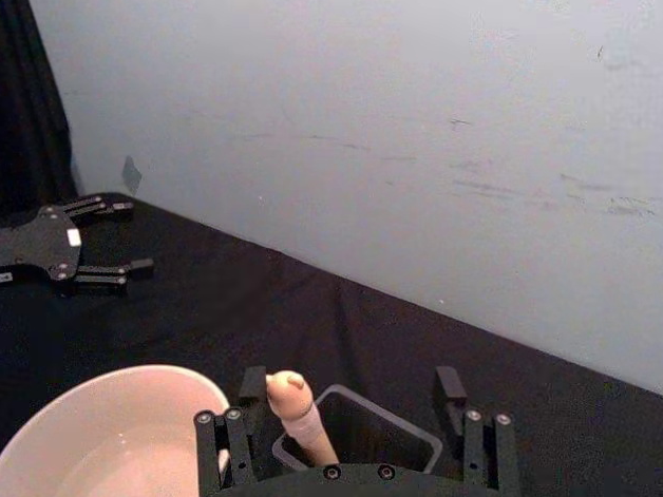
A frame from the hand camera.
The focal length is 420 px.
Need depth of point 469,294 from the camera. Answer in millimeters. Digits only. 473
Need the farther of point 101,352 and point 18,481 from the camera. point 101,352
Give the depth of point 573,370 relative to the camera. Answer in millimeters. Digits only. 410
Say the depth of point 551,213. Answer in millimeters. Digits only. 391
